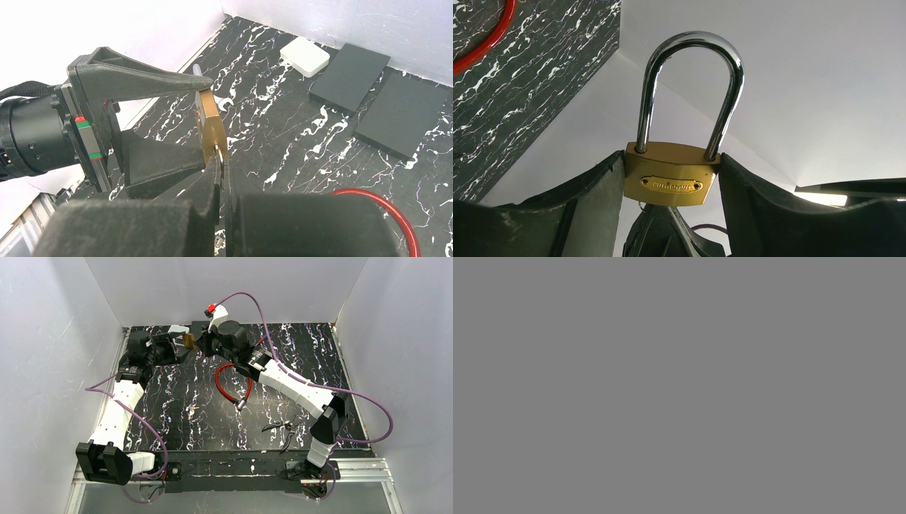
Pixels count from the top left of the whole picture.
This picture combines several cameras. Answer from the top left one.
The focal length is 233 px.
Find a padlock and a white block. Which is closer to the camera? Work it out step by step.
Padlock: pixel (210, 120), depth: about 14.7 cm
White block: pixel (305, 56), depth: about 55.6 cm
Depths: 14.7 < 55.6
Answer: padlock
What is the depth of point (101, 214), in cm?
3.3
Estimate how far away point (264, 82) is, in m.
0.58
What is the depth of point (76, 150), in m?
0.15
